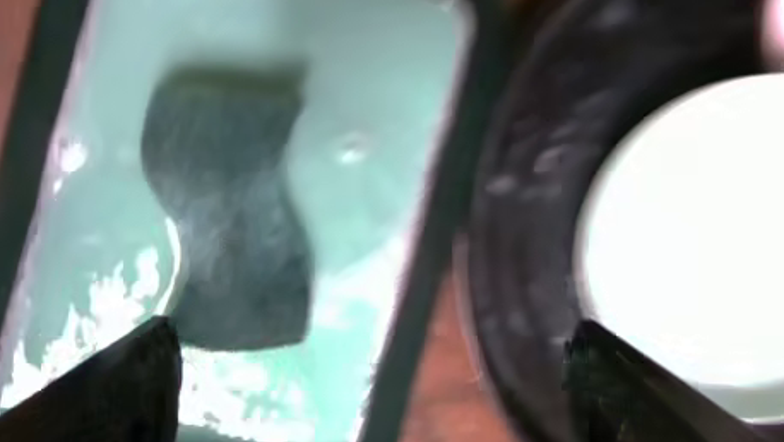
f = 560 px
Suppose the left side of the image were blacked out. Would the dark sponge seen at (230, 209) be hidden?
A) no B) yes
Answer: B
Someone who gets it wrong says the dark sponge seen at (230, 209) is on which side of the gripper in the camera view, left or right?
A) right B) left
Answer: A
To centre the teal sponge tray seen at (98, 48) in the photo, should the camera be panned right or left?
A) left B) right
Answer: A
